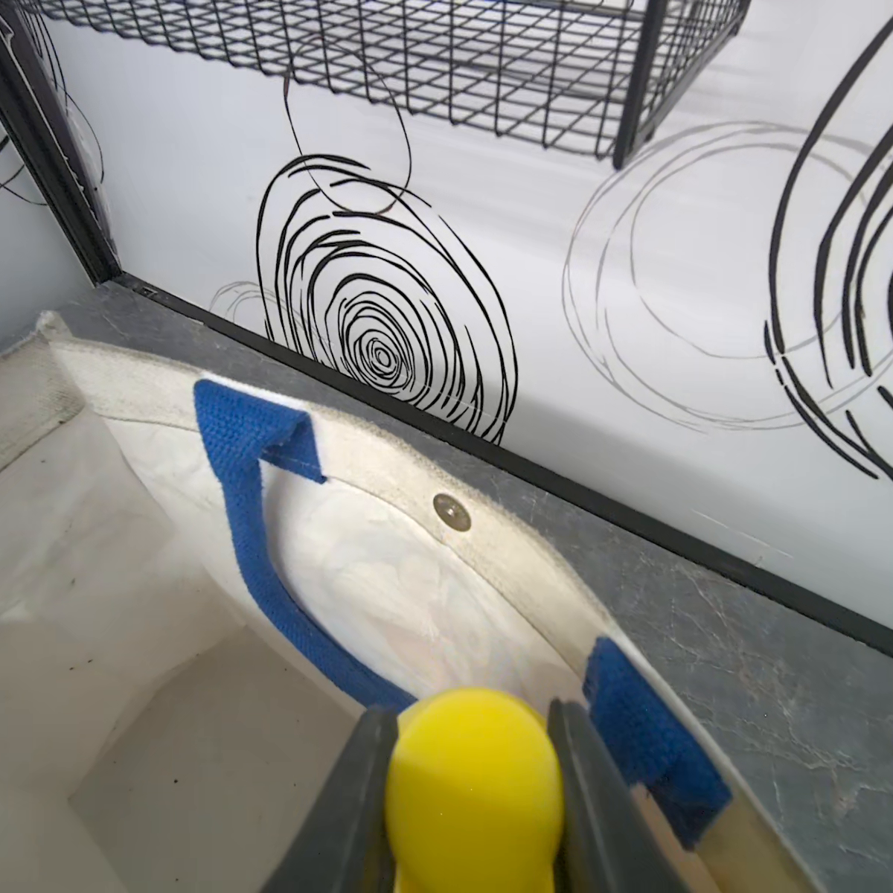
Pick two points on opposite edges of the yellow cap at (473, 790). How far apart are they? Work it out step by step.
Physical span ≈ 2.6 cm
Edge pixels: (385, 790), (562, 790)
Apparent span = 562 − 385 = 177 px
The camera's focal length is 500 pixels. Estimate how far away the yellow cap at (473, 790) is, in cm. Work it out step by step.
Depth = focal length × physical span ÷ apparent span = 500 × 2.6 ÷ 177 = 7.3 cm
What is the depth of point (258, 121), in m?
0.428
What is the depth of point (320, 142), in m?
0.407
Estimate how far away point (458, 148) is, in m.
0.349
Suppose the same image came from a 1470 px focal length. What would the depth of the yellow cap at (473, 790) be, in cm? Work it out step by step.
Depth = focal length × physical span ÷ apparent span = 1470 × 2.6 ÷ 177 = 21.6 cm
